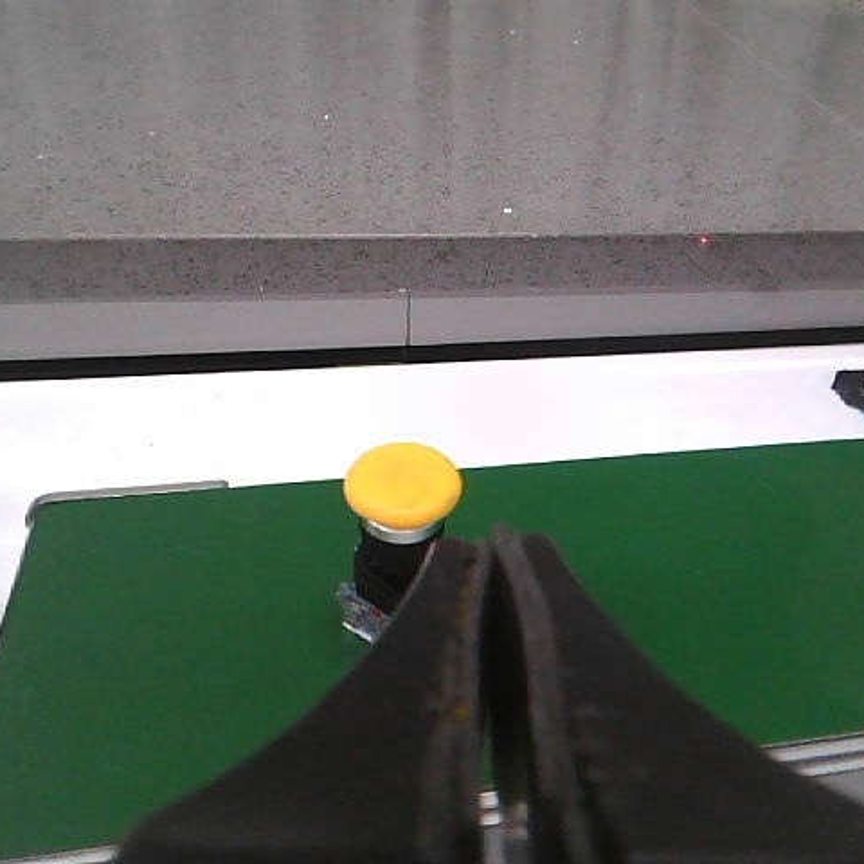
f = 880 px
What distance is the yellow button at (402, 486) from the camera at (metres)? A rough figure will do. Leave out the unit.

0.30

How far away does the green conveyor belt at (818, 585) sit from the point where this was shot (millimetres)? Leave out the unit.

369

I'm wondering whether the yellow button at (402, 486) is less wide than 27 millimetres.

No

